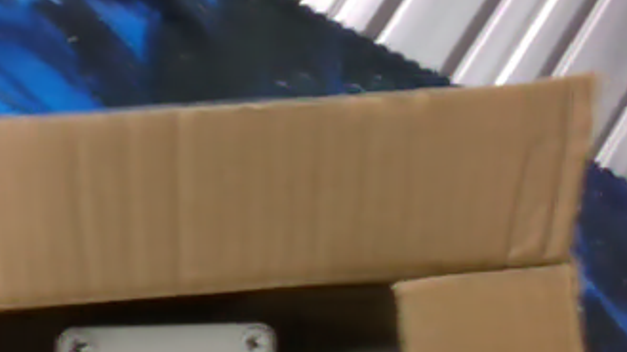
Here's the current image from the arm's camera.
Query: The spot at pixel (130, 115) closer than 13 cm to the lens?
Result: No.
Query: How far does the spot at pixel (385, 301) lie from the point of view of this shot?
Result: Depth: 39 cm.
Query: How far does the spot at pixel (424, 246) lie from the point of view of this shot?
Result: 25 cm or so.
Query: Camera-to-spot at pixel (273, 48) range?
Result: I'd estimate 40 cm.
